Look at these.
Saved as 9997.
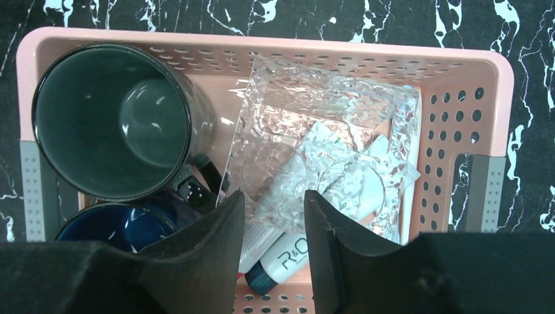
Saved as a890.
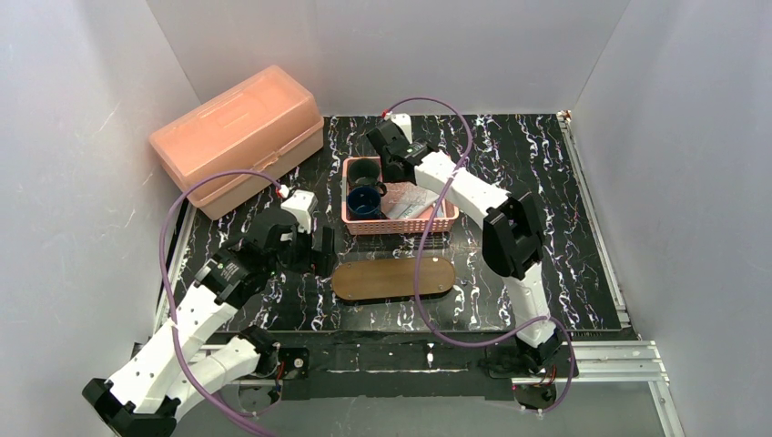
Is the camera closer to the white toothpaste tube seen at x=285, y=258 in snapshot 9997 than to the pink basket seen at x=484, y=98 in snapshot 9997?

No

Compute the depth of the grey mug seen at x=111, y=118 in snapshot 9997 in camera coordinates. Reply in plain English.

The camera is separated from the grey mug seen at x=111, y=118 in snapshot 9997 by 22.0 centimetres.

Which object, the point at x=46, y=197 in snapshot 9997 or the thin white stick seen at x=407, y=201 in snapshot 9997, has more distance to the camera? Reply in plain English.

Of the point at x=46, y=197 in snapshot 9997 and the thin white stick seen at x=407, y=201 in snapshot 9997, the one with the larger depth is the thin white stick seen at x=407, y=201 in snapshot 9997.

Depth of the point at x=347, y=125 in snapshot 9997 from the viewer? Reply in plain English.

The photo places the point at x=347, y=125 in snapshot 9997 at a depth of 24.9 centimetres.

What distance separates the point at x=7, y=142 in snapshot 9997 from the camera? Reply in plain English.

The point at x=7, y=142 in snapshot 9997 appears at a camera distance of 24.3 centimetres.

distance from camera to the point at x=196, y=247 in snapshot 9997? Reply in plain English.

The distance between the lens and the point at x=196, y=247 in snapshot 9997 is 7.4 centimetres.

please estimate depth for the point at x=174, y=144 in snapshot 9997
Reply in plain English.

The z-distance from the camera to the point at x=174, y=144 in snapshot 9997 is 24.1 centimetres.

